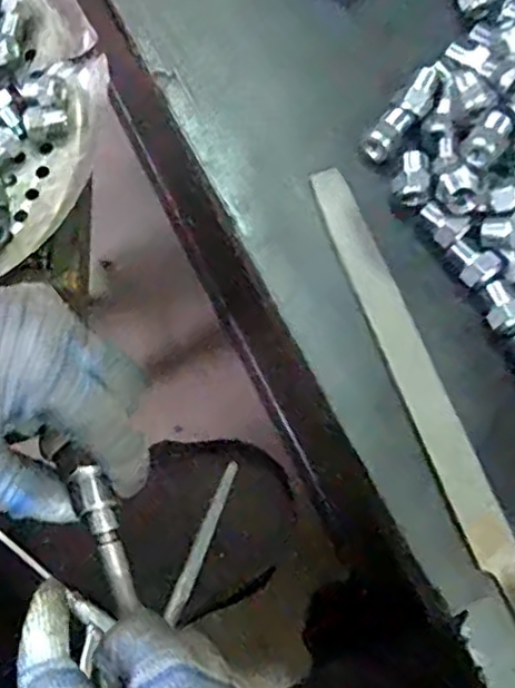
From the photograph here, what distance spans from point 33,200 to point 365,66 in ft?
0.785

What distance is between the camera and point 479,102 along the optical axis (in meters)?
0.464

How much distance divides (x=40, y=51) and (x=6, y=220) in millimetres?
141

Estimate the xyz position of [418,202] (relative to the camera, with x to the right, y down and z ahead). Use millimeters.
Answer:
(93, -84, 464)

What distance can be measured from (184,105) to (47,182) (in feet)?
0.359

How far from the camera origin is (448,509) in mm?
417

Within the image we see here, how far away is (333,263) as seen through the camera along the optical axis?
0.457 meters

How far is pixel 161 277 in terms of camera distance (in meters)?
1.074

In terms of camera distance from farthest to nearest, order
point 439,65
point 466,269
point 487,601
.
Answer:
1. point 439,65
2. point 466,269
3. point 487,601

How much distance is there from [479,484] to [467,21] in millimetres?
305

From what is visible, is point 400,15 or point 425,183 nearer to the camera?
point 425,183

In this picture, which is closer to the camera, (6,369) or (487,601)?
(6,369)

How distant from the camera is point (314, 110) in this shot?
0.495m

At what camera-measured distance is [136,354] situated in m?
1.078

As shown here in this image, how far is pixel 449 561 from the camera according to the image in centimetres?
40.7

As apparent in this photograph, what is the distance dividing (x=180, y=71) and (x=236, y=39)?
0.047 meters

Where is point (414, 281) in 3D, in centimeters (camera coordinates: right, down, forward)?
(9.1, -3.7, 46.1)

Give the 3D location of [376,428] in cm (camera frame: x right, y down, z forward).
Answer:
(6.6, 4.9, 43.2)

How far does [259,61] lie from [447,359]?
0.771 feet

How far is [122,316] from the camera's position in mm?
1078

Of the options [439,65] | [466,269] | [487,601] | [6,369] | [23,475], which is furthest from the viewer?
[439,65]

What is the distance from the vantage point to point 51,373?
0.773ft

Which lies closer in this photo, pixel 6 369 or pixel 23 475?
pixel 6 369
